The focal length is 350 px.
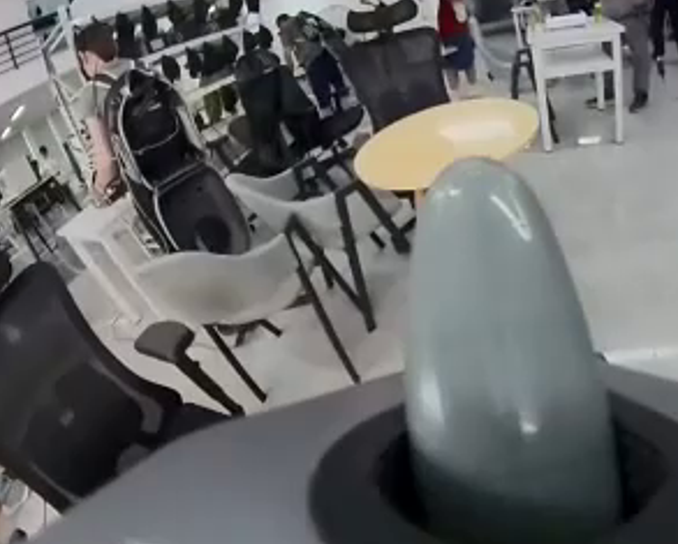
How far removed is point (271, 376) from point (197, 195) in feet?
2.641

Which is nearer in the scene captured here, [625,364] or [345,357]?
[625,364]

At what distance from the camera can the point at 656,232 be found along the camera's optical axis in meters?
1.086

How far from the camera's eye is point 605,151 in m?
1.619

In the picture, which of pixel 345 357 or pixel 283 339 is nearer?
pixel 345 357

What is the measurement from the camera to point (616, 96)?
1.419 metres

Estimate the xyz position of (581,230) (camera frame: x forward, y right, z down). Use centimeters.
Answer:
(132.9, 108.5, -15.1)

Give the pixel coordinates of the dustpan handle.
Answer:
[503, 362]

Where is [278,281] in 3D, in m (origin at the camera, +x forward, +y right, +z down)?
(1.125, -0.178, 0.029)

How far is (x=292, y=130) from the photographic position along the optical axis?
2426mm

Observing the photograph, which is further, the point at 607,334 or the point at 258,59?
the point at 258,59

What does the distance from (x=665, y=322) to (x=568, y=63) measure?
5.443 ft

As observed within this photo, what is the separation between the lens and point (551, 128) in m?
1.940

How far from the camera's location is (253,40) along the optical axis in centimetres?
323.8

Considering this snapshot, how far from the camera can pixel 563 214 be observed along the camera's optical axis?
1453mm

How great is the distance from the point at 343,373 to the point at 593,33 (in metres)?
2.155

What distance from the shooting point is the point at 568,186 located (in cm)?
157.2

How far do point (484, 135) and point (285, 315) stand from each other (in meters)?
1.317
